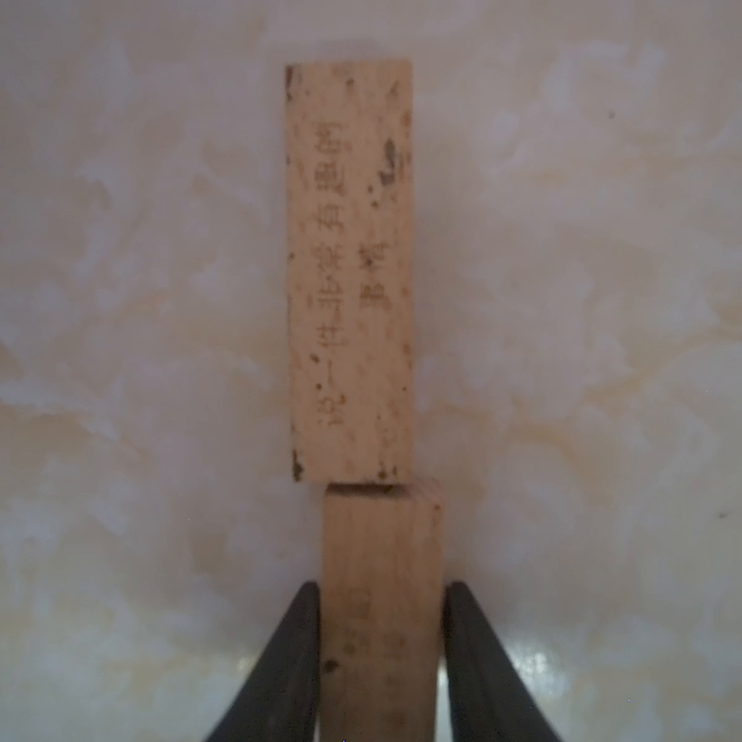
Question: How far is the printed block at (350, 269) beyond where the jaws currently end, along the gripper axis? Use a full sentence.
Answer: The axial distance from the jaws to the printed block at (350, 269) is 1.3 centimetres.

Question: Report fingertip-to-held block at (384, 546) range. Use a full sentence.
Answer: The straight-line distance between the gripper tips and the held block at (384, 546) is 2.4 centimetres.

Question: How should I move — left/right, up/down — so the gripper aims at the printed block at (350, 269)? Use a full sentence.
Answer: Aligning the claw with the printed block at (350, 269) in the end effector's frame takes 0.6 centimetres left and 6.9 centimetres up.

